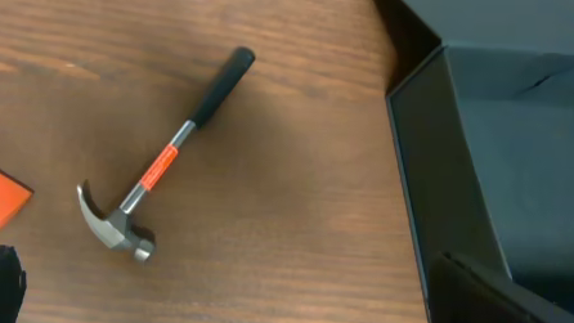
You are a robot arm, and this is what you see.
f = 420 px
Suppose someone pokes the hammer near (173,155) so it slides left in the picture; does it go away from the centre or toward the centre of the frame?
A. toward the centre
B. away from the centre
B
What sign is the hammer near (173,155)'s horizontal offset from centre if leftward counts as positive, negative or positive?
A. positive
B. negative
A
